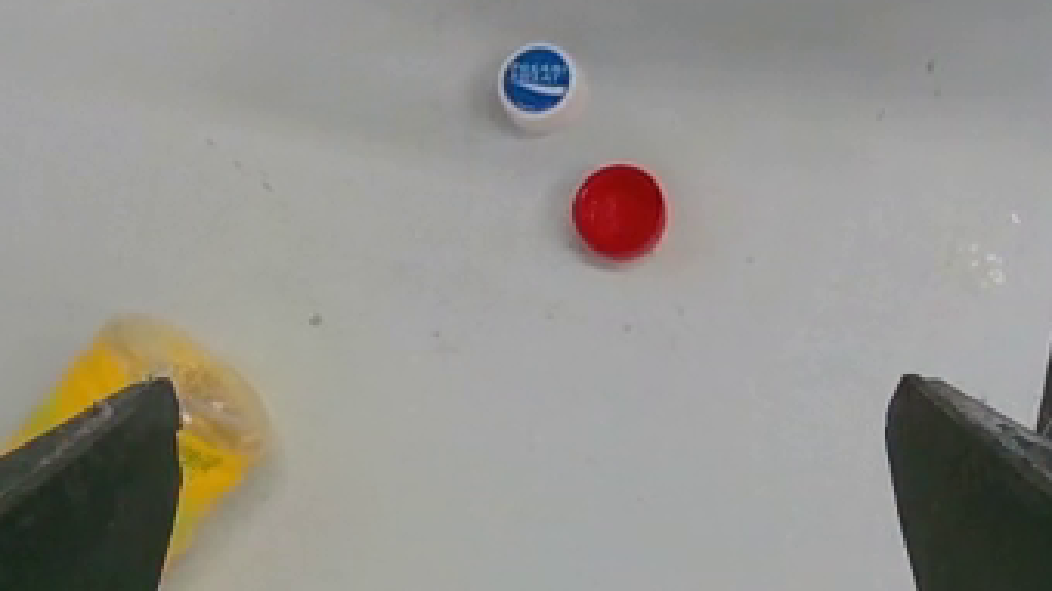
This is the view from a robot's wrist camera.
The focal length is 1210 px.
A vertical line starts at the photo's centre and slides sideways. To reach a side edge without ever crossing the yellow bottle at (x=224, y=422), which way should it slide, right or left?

right

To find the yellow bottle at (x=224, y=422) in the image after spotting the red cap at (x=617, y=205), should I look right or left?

left

